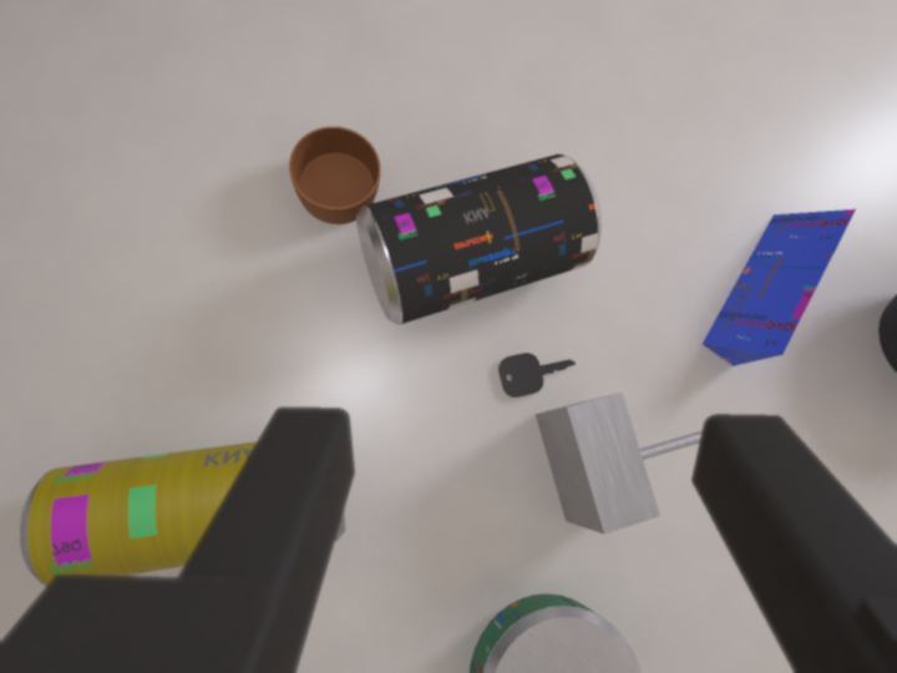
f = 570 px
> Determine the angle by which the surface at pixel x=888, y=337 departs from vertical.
roughly 27°
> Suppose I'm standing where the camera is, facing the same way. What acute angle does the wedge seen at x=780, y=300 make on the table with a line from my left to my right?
roughly 56°
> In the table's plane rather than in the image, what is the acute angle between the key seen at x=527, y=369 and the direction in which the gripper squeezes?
roughly 14°
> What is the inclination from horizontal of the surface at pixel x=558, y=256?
roughly 57°
